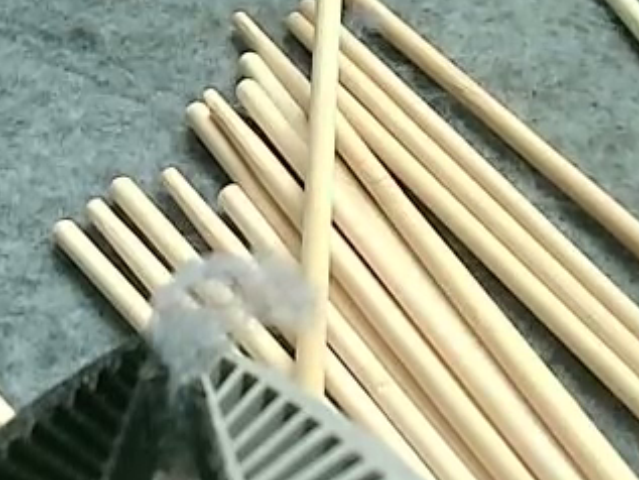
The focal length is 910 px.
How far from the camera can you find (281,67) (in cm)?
21.0

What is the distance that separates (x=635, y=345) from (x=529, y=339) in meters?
0.02

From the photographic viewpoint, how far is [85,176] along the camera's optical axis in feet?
0.65

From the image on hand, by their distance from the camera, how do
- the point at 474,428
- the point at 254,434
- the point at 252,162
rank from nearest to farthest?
the point at 254,434 → the point at 474,428 → the point at 252,162

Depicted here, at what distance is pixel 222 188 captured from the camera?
7.66 inches

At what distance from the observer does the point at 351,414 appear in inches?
6.94

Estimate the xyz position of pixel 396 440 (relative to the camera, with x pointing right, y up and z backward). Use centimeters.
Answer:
(1.4, -3.7, -17.5)

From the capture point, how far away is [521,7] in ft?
0.77

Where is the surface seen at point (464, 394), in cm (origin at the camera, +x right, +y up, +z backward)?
(2.7, -2.9, -17.9)

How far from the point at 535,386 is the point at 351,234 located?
4.6cm

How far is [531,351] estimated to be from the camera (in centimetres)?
18.5

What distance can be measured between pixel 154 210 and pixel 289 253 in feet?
0.10

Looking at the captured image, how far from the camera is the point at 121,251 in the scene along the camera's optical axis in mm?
186

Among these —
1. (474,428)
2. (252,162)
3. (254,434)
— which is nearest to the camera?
(254,434)

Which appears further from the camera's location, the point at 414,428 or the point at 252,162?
the point at 252,162

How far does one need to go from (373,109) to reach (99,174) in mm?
64

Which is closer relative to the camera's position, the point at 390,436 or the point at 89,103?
the point at 390,436

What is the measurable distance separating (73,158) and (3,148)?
1.6 cm

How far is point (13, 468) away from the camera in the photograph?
9.7cm

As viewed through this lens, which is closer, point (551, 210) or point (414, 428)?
point (414, 428)

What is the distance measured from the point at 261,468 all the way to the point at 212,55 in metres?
0.14

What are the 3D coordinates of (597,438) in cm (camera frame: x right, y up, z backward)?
(5.1, -3.7, -17.8)

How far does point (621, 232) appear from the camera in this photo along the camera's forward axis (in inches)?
7.97
